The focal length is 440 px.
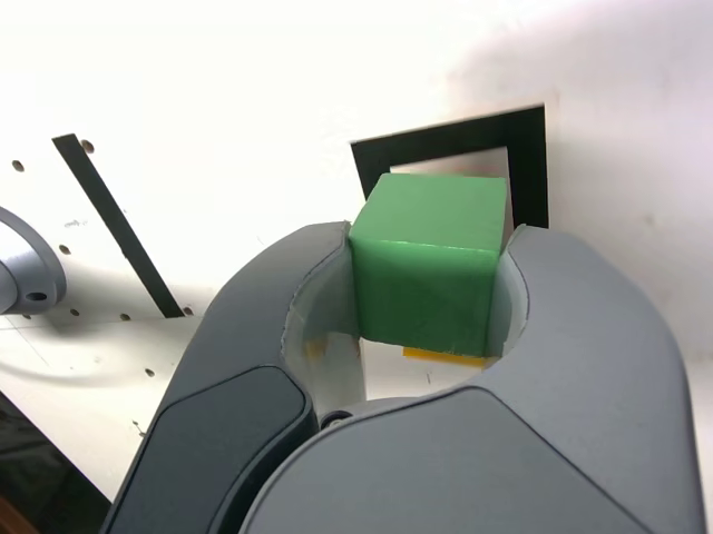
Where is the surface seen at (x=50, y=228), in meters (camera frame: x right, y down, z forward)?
(-0.225, -0.029, 0.320)

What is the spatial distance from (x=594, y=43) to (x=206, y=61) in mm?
186

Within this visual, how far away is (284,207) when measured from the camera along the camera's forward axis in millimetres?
266

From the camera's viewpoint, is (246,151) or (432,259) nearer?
(432,259)

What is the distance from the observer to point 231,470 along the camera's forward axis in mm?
62

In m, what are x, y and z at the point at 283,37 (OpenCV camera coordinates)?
(-0.034, -0.113, 0.211)

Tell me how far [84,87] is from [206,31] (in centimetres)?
8.9

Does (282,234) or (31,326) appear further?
(31,326)

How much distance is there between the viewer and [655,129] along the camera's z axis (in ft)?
0.655

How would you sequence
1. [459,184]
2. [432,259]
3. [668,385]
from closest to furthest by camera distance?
[668,385], [432,259], [459,184]

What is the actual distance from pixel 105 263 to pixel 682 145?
36.9 cm

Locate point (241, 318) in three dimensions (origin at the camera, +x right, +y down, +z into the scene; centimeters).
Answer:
(-2.3, 1.0, 8.8)

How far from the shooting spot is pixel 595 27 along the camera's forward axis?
18.3 centimetres

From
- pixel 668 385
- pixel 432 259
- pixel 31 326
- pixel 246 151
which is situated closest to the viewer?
pixel 668 385

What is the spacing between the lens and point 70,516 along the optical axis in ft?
2.287

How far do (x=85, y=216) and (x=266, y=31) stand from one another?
0.192 m

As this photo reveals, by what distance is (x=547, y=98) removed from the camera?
0.202 meters

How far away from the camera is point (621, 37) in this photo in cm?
18.3

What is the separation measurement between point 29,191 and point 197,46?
0.179 meters

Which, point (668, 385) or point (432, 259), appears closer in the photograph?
point (668, 385)

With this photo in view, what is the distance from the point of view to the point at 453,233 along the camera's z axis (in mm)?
106

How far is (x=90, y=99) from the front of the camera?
25.3 centimetres
